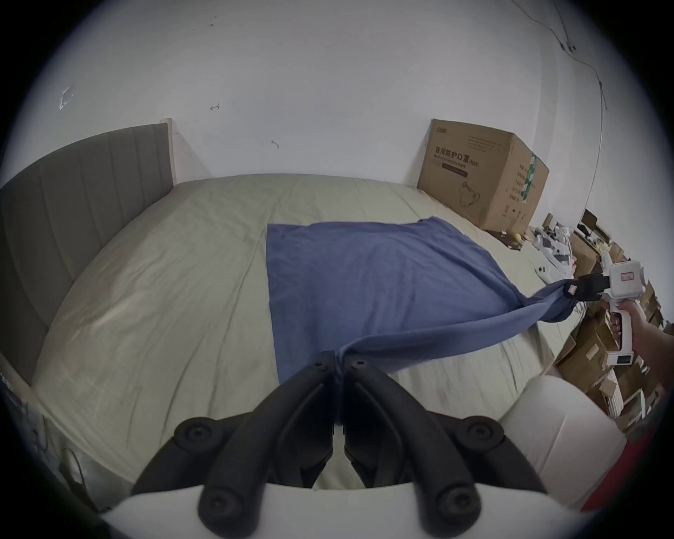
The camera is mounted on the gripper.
Q: Which is nearer in depth, the spot at 477,360 or the spot at 184,370?
[A] the spot at 184,370 [B] the spot at 477,360
A: A
Q: Is the spot at 358,169 more than 20 in from where the picture was taken?
[A] No [B] Yes
A: B
Q: Relative to the camera, is the spot at 205,376 nearer than the spot at 453,289?
[A] No [B] Yes
A: B
